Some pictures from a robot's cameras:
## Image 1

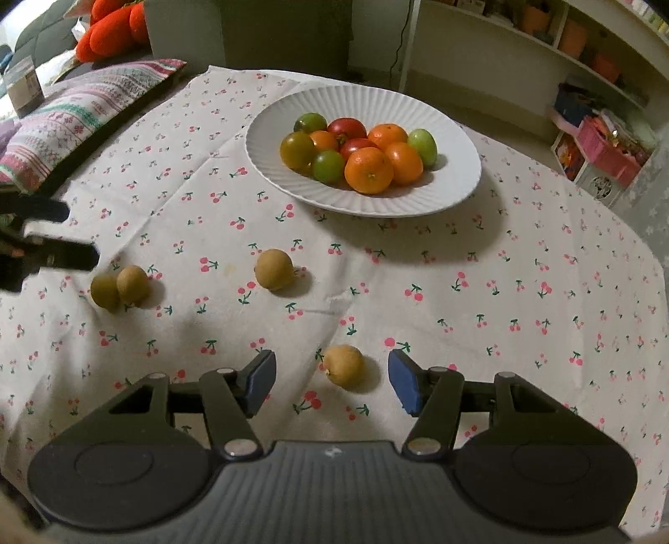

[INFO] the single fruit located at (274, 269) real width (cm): 3
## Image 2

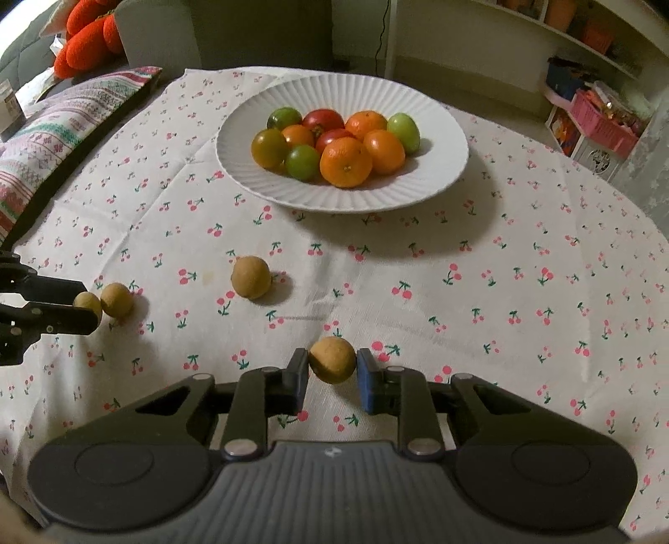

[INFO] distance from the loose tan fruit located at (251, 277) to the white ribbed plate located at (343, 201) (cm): 8
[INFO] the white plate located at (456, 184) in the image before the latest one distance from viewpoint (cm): 23
